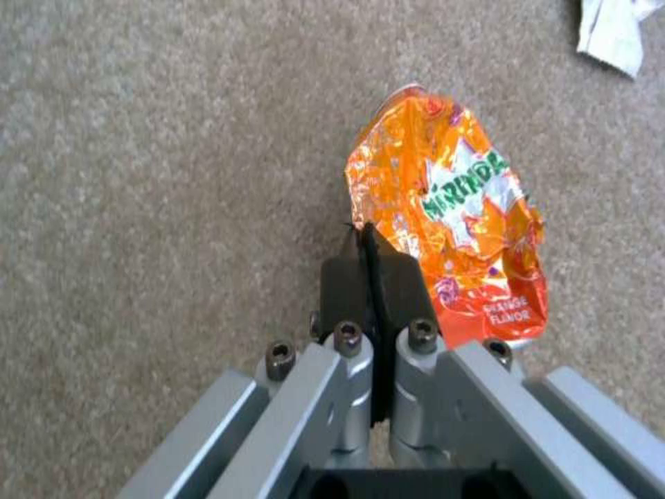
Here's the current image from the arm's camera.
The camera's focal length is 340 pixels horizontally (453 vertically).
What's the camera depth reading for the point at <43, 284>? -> Roughly 5.5 inches.
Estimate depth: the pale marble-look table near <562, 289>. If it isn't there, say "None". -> None
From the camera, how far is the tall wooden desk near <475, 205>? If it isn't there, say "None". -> None
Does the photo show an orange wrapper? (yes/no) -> Yes.
